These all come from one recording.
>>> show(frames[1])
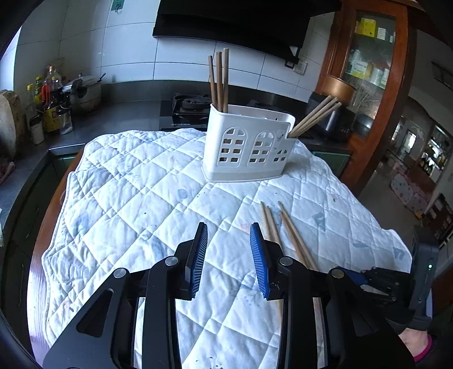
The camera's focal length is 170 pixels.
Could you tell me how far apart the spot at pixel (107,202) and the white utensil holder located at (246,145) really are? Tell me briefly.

They're about 274 mm apart.

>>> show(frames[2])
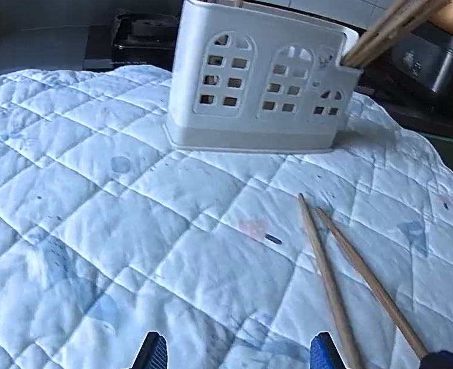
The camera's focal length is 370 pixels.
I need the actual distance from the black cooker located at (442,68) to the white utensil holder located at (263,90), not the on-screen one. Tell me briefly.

Close to 798 mm.

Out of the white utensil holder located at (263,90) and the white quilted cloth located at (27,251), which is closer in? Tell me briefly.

The white quilted cloth, it seems.

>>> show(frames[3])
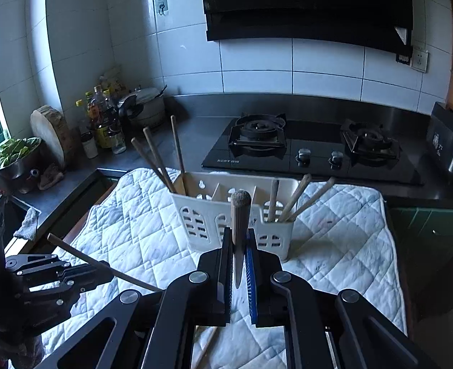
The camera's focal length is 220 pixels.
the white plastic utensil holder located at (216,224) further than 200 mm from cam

yep

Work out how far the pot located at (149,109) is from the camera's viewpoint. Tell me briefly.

I'd say 958 mm.

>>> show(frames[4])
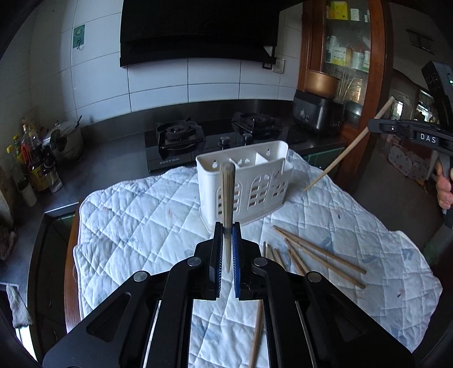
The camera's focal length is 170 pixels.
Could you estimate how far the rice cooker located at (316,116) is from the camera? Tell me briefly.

838 mm or so.

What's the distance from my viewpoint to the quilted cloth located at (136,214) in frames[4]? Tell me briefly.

Depth: 359 mm.

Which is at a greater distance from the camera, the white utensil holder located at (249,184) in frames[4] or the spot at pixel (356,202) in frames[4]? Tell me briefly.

My answer is the spot at pixel (356,202) in frames[4].

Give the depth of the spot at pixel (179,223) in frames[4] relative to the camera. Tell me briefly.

Approximately 350 mm.

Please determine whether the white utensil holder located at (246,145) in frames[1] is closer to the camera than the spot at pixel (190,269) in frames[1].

nope

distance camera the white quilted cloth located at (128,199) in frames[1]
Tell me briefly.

Roughly 270 mm.

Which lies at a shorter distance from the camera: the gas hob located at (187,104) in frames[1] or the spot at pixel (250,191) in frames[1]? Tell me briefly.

The spot at pixel (250,191) in frames[1] is closest.

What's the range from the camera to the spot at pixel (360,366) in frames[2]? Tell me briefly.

It's 182 mm away.

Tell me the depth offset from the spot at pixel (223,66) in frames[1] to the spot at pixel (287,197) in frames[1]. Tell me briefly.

The spot at pixel (287,197) in frames[1] is farther by 134 mm.

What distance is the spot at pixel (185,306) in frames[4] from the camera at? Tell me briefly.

Maybe 49 mm.

